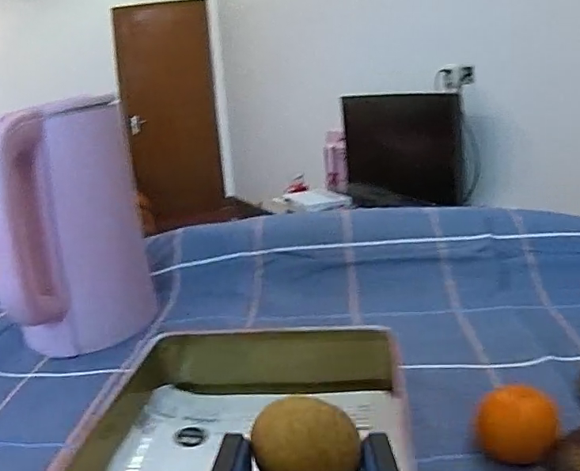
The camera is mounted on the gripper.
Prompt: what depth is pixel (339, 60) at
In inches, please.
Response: Pixel (339, 60) sits about 97.4in away.

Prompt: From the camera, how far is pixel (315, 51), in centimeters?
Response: Maybe 269.1cm.

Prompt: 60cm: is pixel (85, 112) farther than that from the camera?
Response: No

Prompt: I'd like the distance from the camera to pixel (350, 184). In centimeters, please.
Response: Its depth is about 228.1cm.

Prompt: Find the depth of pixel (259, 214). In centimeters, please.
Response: Depth: 397.6cm.

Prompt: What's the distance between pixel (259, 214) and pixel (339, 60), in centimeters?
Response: The distance is about 176.0cm.

